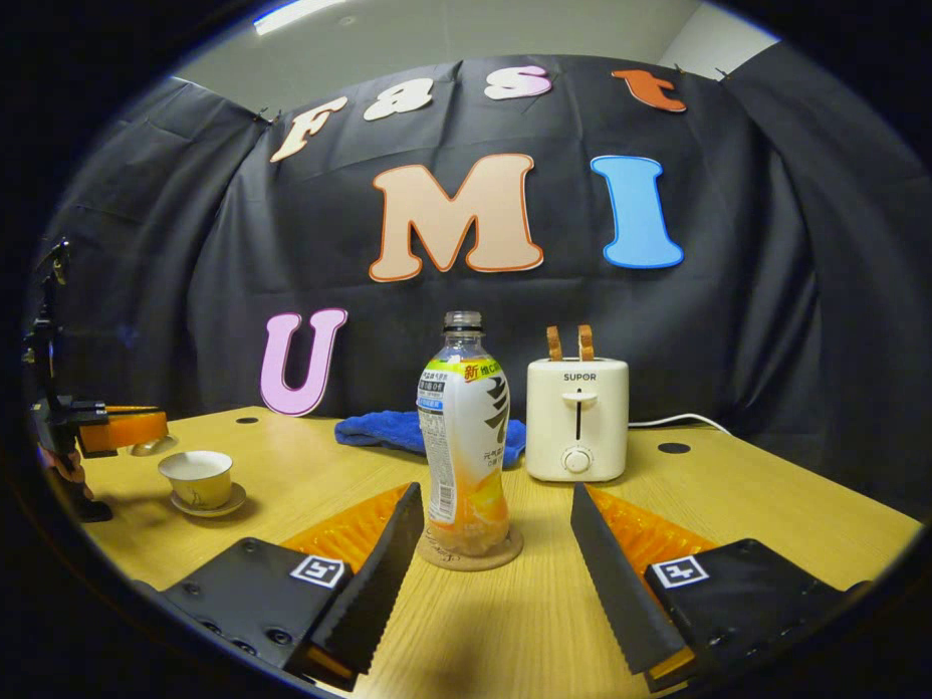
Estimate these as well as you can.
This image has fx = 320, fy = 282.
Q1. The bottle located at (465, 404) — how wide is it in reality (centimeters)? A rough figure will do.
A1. 5

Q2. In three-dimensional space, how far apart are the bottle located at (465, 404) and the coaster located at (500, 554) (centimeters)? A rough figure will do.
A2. 16

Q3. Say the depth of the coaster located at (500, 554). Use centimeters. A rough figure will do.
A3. 22

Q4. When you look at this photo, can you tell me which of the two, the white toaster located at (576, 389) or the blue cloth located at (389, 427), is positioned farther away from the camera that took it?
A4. blue cloth

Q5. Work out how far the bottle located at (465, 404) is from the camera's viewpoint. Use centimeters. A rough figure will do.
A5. 19

